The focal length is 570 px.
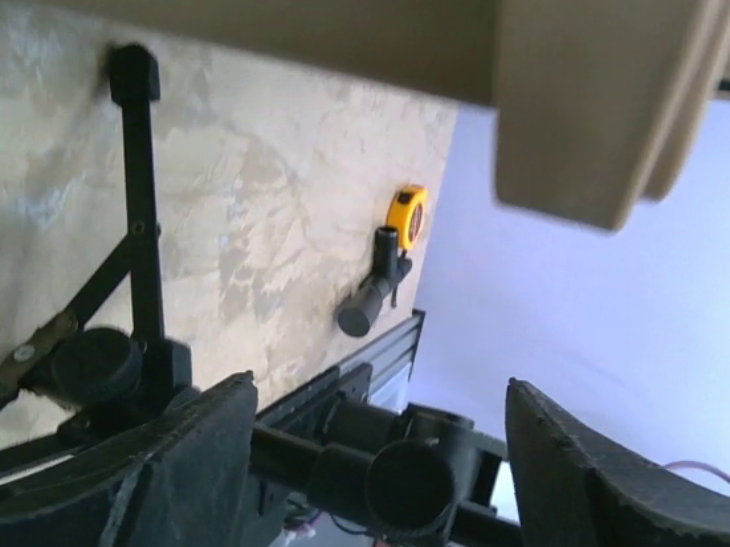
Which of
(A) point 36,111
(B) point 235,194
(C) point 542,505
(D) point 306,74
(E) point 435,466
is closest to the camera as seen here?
(C) point 542,505

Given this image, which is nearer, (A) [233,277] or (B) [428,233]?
(A) [233,277]

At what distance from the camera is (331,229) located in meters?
0.429

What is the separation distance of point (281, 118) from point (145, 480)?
0.873ft

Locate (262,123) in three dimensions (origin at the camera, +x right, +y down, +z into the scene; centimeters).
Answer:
(-5.3, -7.9, 30.8)

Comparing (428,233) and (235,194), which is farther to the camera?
(428,233)

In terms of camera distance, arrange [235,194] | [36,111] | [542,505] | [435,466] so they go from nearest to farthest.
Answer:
[542,505]
[435,466]
[36,111]
[235,194]

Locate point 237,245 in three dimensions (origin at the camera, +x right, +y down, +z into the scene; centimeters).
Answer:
(-6.8, -1.5, 31.6)

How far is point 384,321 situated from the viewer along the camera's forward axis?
0.632 metres

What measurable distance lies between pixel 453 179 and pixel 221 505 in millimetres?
649

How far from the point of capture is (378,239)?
0.524m

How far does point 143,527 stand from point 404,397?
2.394 ft

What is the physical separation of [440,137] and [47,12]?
50.7cm

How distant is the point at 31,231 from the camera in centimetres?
19.7

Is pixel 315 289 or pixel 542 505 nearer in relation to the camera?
pixel 542 505

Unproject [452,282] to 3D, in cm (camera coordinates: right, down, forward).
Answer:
(11.7, 1.3, 75.1)

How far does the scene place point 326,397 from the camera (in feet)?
1.569

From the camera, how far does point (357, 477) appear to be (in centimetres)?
15.8

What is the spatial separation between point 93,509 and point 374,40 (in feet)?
0.243

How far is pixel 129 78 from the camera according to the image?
207 millimetres

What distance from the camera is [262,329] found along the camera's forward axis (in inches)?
14.41

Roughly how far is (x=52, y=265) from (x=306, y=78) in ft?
0.611

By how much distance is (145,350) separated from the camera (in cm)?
17.5
